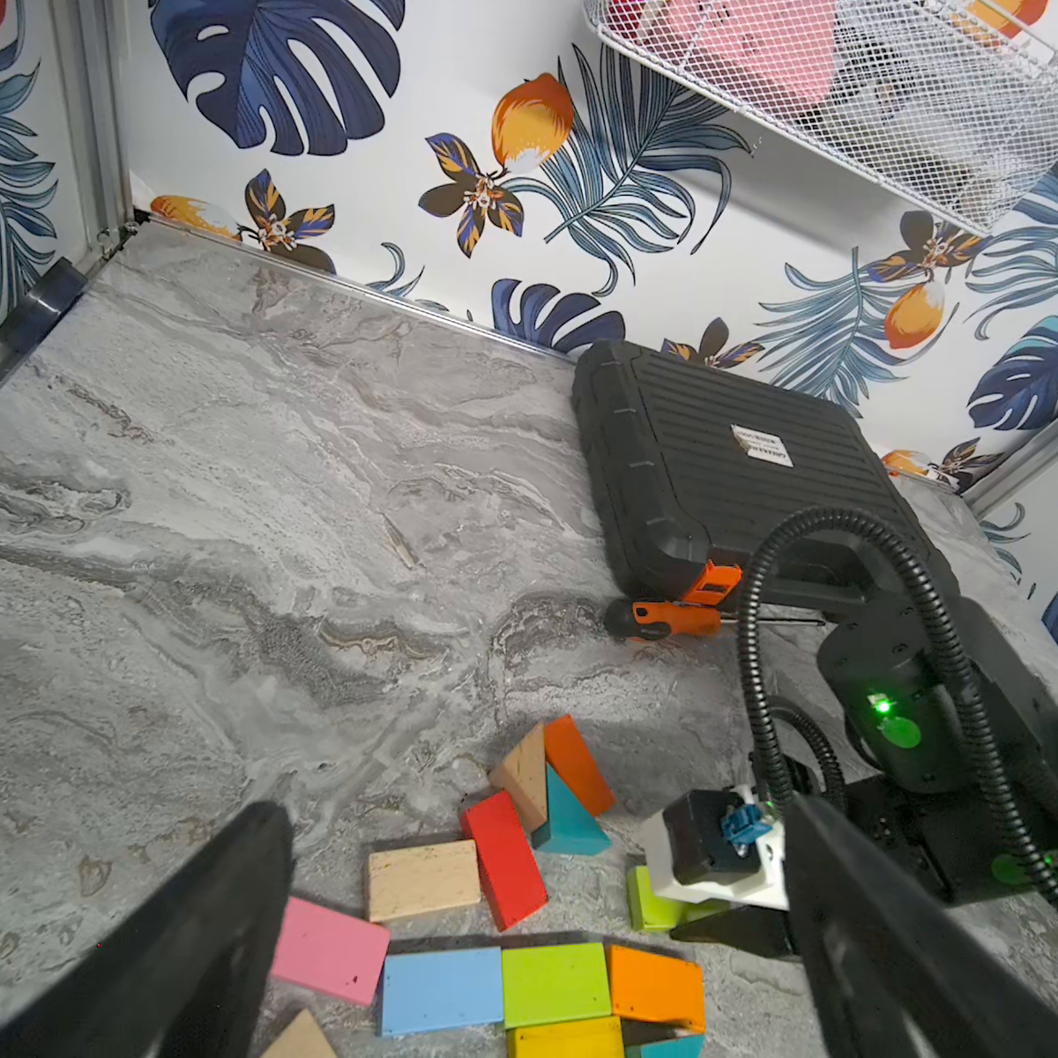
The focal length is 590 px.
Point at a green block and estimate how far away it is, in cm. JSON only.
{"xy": [555, 979], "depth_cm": 31.4}
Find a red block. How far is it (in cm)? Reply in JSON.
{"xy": [514, 887], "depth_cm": 33.2}
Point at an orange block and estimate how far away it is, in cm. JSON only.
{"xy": [567, 751], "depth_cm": 39.5}
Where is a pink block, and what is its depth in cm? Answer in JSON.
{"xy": [332, 949], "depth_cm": 28.5}
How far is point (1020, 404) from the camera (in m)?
0.855
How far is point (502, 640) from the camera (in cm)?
44.2
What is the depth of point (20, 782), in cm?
29.1
